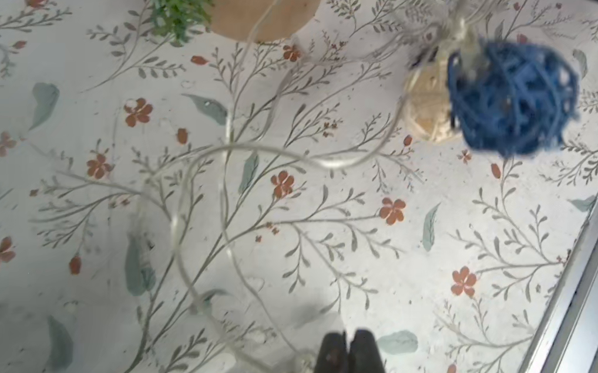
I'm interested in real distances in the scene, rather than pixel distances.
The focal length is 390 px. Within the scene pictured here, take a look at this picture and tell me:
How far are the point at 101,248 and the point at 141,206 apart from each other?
27 mm

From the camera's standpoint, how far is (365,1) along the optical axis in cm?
28.0

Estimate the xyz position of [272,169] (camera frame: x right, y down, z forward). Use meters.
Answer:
(-0.015, -0.011, 0.250)

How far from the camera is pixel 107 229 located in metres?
0.234

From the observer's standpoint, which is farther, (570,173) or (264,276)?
(570,173)

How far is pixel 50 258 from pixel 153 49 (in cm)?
12.2

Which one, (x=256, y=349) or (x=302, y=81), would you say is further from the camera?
(x=302, y=81)

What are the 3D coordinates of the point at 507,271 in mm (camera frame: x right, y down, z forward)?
(140, 53, 256)

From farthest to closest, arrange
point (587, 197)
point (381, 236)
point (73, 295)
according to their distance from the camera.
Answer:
1. point (587, 197)
2. point (381, 236)
3. point (73, 295)

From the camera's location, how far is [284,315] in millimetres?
236

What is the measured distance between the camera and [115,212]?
0.236 m

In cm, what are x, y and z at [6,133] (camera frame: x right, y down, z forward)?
(-15.5, -3.0, 23.7)

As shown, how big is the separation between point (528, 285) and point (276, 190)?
17.8 centimetres

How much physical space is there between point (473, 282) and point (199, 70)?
21.8 cm

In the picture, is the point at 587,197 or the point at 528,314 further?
the point at 587,197

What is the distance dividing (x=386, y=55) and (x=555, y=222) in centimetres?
16.8

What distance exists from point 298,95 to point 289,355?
14.5 centimetres

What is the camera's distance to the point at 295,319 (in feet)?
0.775

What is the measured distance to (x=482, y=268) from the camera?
0.834 ft

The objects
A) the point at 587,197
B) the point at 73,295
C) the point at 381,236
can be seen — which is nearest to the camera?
the point at 73,295

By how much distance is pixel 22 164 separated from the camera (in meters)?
0.235

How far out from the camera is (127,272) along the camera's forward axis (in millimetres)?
231

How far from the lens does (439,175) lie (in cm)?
26.2
